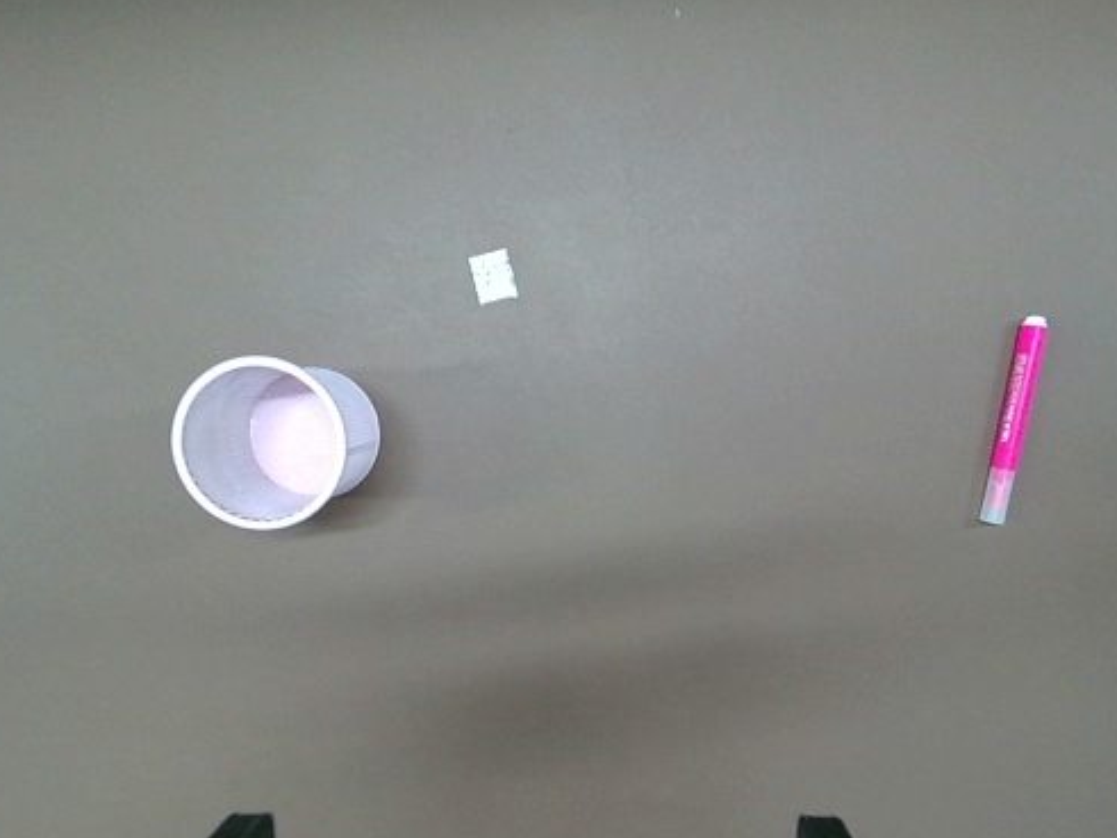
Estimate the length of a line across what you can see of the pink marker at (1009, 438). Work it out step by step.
Real span ≈ 13.0 cm
Endpoints: (991, 522), (1037, 317)
Apparent span = sqrt((1037 - 991)^2 + (522 - 317)^2) = 210 px
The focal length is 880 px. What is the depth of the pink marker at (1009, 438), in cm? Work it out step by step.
Distance = focal length * real span / apparent span = 880 * 13.0 / 210 = 54.5 cm
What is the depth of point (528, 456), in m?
0.55
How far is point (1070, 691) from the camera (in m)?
0.58
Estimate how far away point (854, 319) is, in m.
0.55
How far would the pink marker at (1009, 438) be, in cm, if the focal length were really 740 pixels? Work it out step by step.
Distance = focal length * real span / apparent span = 740 * 13.0 / 210 = 45.8 cm
